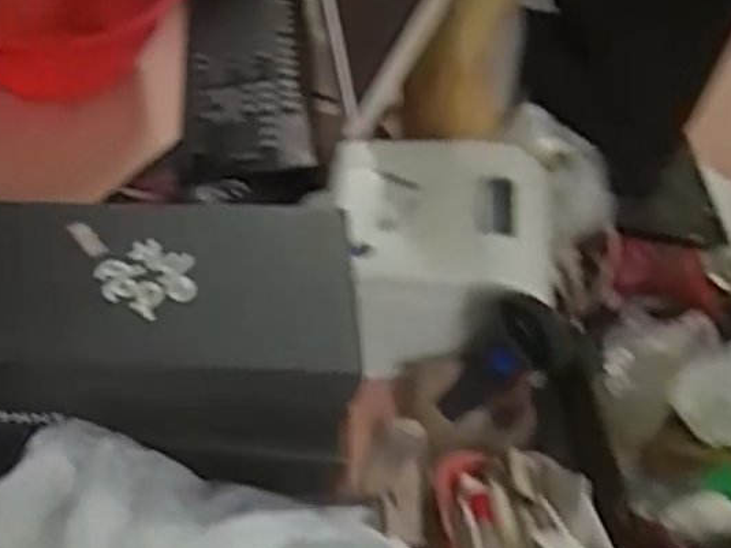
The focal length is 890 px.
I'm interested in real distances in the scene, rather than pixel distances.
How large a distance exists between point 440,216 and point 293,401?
25.9 cm

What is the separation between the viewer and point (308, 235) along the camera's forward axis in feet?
2.198

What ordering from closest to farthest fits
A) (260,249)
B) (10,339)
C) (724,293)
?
(10,339)
(260,249)
(724,293)

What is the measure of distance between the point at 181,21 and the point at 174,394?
2.102 feet

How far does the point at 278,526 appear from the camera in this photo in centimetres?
59.3

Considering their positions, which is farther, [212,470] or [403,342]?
[403,342]

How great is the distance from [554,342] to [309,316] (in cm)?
21.0

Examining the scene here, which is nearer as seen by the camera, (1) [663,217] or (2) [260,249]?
(2) [260,249]

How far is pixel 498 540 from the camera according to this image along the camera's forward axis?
644 mm

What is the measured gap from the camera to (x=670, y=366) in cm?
66.6

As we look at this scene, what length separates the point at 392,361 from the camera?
0.843 meters

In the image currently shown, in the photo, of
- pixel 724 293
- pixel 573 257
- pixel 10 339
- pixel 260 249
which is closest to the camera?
pixel 10 339

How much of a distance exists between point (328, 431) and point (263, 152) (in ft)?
1.375

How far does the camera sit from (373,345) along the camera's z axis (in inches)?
32.34

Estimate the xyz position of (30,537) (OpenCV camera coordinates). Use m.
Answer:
(-0.233, 0.184, 0.576)

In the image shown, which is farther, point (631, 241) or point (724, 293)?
point (631, 241)

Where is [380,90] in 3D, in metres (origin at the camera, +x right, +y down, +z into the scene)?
(0.007, -0.162, 0.859)

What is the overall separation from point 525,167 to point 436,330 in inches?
6.70

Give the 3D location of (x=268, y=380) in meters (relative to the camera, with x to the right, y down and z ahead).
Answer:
(-0.065, 0.072, 0.591)

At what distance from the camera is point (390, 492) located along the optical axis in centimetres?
72.7

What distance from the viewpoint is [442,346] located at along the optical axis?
80.9 centimetres

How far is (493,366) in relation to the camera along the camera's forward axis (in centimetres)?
78.6

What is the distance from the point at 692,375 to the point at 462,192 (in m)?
0.251
